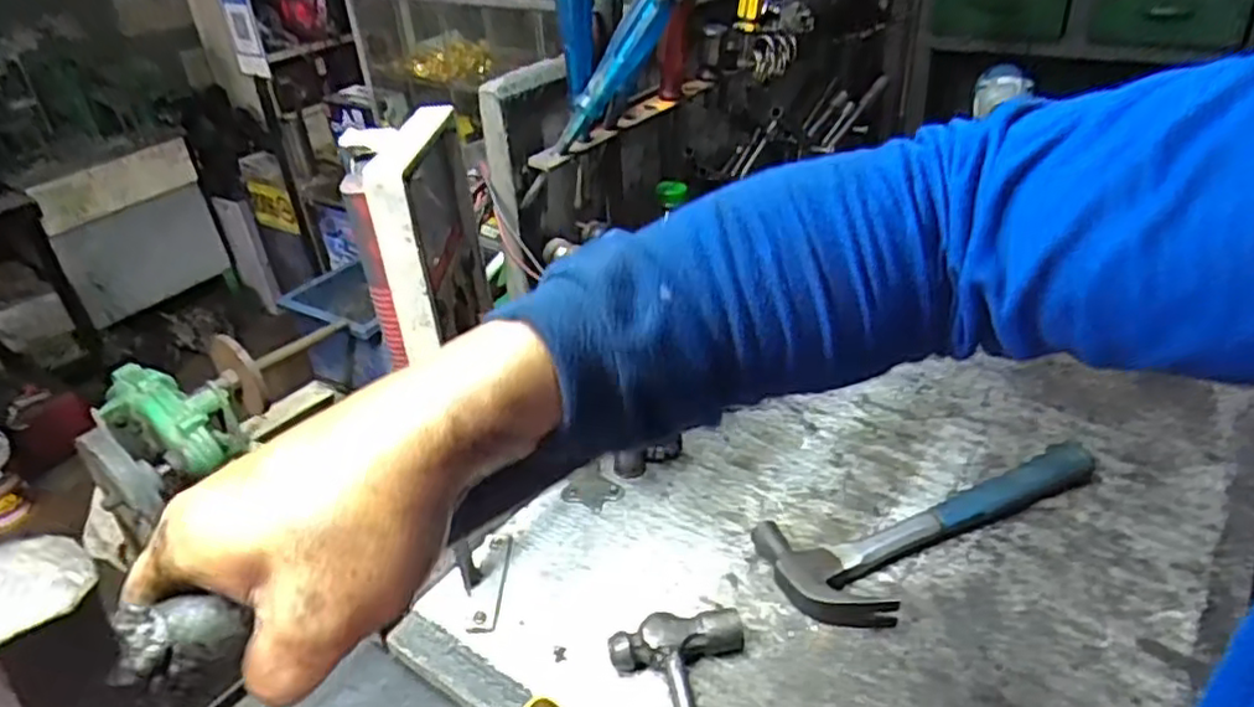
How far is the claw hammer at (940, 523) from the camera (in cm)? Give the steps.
Edges: (756, 553), (1096, 464)
Actual span across the line of sight ≈ 32.5 cm
Apparent span = √((1096 - 756)² + (553 - 464)²) = 351 px
Focal length ≈ 800 px
Depth = focal length · actual span / apparent span = 800 · 32.5 / 351 = 74.1 cm
